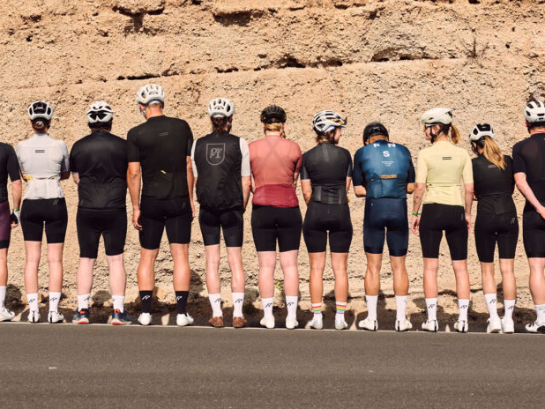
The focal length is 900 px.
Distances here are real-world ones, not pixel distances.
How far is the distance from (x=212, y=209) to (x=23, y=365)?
10.6 ft

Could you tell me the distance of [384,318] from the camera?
41.3 ft

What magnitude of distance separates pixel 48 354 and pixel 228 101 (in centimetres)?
363

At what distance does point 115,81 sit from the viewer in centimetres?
1449

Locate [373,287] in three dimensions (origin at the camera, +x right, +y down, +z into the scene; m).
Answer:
(1.12, 0.93, 10.08)

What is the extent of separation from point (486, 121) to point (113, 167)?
22.4ft

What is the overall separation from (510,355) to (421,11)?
7.90 meters

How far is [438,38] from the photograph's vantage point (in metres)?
14.5

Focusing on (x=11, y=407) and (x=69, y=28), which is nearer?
(x=11, y=407)

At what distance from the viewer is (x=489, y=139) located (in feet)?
34.0

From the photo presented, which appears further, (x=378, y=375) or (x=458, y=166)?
(x=458, y=166)

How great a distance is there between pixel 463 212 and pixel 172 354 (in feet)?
13.1

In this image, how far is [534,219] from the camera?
10.2m

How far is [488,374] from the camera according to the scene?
7.31 m

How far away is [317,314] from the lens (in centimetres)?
994

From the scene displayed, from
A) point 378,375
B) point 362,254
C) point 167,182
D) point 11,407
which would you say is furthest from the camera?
point 362,254

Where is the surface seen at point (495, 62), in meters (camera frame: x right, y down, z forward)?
(3.54, -2.27, 14.41)

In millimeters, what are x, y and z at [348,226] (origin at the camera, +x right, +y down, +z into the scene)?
(844, 239, 10011)

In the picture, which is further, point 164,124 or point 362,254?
point 362,254

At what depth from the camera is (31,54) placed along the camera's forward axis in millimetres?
14596

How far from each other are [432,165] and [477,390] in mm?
3857

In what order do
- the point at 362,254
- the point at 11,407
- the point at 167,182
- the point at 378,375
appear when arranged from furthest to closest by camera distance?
1. the point at 362,254
2. the point at 167,182
3. the point at 378,375
4. the point at 11,407

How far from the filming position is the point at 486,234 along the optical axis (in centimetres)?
1027
